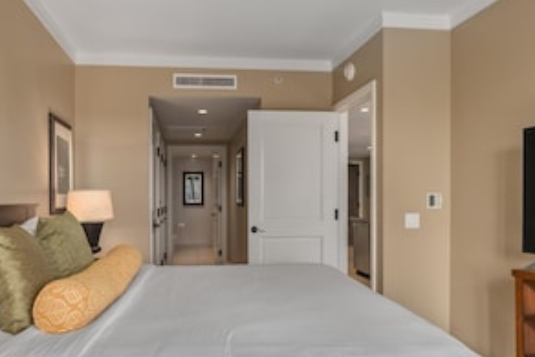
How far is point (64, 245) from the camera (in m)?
2.439
